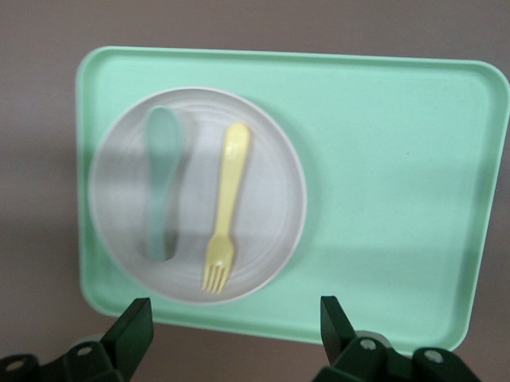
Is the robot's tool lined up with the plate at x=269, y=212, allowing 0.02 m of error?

Nope

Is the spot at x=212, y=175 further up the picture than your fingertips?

Yep.

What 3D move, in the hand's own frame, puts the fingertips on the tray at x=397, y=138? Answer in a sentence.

Go 0.135 m to the right, 0.094 m up and 0.115 m forward.

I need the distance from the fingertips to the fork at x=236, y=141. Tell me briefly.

Approximately 0.156 m.

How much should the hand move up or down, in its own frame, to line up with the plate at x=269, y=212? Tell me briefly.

It's 0.026 m up.

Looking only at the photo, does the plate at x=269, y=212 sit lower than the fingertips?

Nope.

